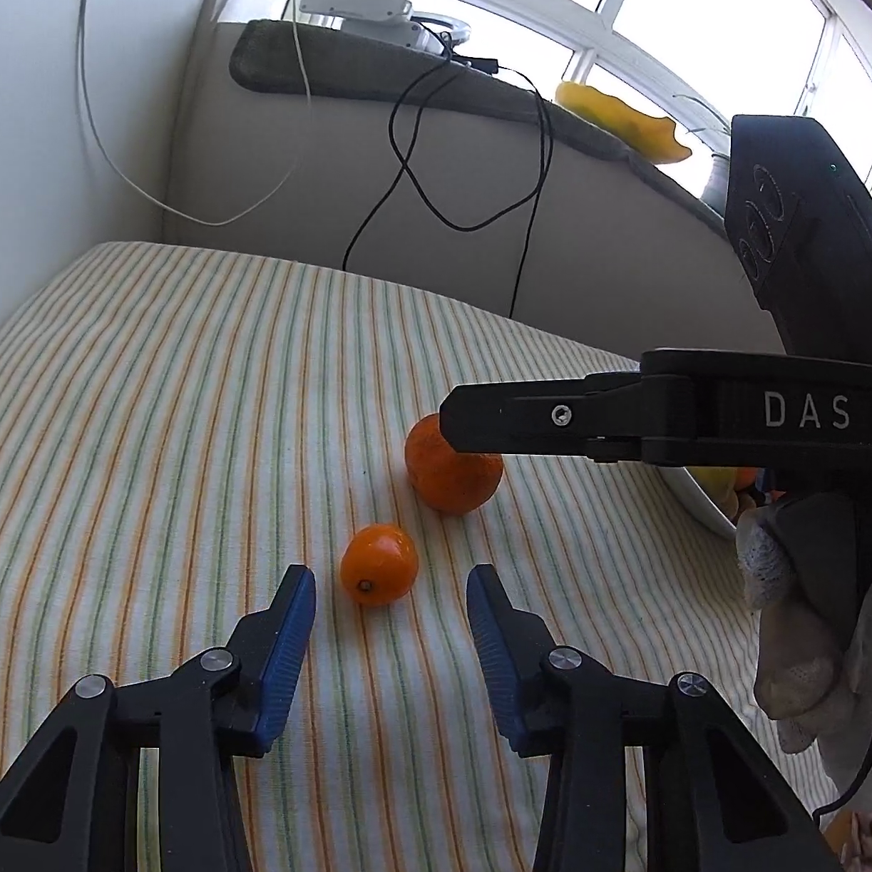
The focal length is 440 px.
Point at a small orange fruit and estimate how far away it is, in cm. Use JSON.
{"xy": [379, 560], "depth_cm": 12.3}
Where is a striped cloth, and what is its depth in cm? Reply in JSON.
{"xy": [177, 425], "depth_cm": 15.4}
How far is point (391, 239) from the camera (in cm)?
42.3
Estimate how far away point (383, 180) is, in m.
0.371
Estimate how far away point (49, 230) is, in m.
0.176
